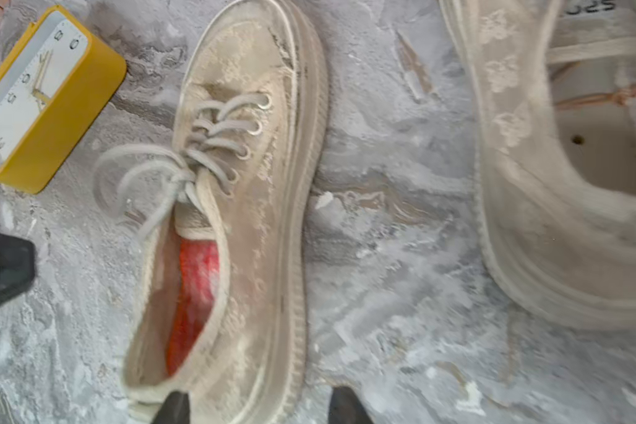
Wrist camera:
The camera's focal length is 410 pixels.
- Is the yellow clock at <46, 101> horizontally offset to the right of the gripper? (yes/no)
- No.
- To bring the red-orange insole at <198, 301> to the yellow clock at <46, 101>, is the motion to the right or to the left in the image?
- Left.
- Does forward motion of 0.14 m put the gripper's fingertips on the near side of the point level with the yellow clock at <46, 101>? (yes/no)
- Yes.
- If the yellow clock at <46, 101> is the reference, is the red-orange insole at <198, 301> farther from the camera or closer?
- Closer.
